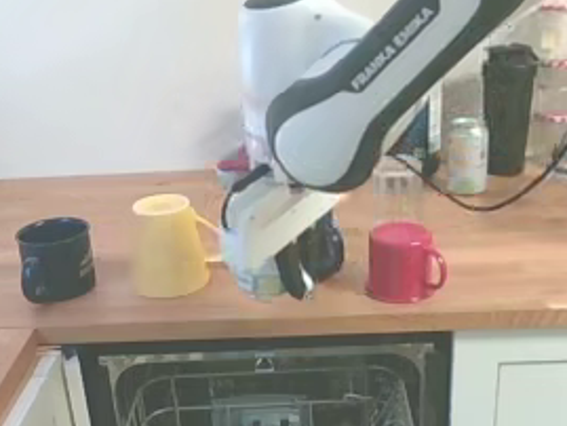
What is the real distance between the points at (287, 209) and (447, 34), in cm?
30.0
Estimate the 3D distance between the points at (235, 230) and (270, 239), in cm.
4.9
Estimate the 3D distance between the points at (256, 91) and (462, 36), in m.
0.234
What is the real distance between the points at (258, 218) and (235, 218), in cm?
2.4
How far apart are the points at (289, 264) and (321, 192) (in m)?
0.086
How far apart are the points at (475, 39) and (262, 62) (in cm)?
22.1
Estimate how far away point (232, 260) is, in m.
0.837
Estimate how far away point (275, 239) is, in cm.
85.2
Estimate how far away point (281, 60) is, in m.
0.743
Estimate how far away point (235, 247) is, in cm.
82.5
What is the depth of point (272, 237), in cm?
84.8
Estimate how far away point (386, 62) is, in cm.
61.3
